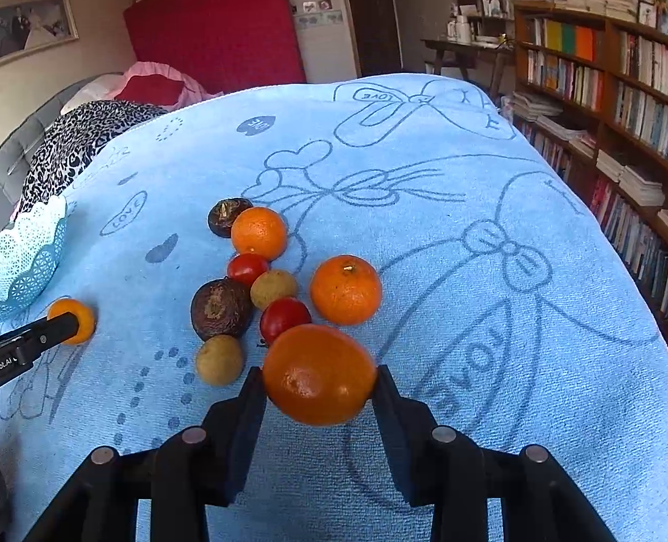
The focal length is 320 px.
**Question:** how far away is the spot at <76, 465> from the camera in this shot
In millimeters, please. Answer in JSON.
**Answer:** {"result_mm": 117}

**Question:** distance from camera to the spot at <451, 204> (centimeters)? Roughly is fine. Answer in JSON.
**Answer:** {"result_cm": 24}

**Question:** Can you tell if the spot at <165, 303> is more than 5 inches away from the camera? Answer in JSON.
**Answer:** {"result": true}

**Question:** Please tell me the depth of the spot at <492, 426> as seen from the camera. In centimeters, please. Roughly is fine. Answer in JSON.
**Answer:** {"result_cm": 12}

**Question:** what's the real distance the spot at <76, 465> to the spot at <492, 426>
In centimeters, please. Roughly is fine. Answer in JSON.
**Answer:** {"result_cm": 23}

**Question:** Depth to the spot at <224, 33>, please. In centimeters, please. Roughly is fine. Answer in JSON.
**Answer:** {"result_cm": 254}

